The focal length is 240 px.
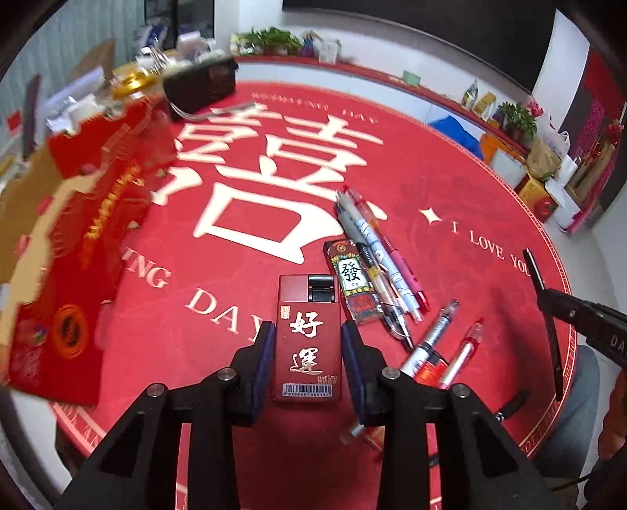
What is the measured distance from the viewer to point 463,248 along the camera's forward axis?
0.214m

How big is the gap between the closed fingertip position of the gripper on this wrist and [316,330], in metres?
0.014

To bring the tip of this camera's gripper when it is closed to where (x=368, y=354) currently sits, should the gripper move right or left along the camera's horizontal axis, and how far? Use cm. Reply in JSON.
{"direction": "right", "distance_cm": 2.5}

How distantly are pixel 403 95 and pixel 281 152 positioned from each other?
147.3 centimetres

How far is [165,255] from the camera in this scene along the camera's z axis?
175 mm

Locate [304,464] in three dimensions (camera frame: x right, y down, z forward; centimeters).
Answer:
(-0.2, 11.8, 10.9)

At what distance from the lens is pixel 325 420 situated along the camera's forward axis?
126 mm

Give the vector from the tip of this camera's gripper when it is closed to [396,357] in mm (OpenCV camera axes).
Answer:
(62, 28, 20)

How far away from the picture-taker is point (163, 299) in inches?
6.11

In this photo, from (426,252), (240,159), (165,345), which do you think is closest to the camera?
(165,345)

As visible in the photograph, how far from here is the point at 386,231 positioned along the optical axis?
21.2cm

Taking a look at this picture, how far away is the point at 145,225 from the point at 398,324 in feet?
0.766

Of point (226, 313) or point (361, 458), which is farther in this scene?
point (226, 313)

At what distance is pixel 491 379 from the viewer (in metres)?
0.142

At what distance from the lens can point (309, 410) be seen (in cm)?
12.9

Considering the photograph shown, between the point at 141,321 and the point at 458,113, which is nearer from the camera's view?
the point at 141,321

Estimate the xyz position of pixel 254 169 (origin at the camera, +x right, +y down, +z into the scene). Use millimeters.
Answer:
(-57, -106, 242)

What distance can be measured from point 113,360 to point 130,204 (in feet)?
0.426

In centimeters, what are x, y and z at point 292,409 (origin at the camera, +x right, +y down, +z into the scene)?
(-0.9, 8.6, 12.8)

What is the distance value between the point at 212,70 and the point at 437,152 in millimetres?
417

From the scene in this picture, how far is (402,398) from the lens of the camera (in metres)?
0.064

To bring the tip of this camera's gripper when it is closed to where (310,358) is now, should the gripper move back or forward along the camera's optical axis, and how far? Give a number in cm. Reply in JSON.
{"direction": "back", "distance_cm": 1.9}

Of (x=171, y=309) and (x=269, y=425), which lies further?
(x=171, y=309)

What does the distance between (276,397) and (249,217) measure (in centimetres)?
15.0

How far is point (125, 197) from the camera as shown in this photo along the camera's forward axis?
153 millimetres

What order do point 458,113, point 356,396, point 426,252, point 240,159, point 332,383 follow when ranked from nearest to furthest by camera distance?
point 356,396 < point 332,383 < point 426,252 < point 240,159 < point 458,113

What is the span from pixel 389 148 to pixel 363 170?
90 mm
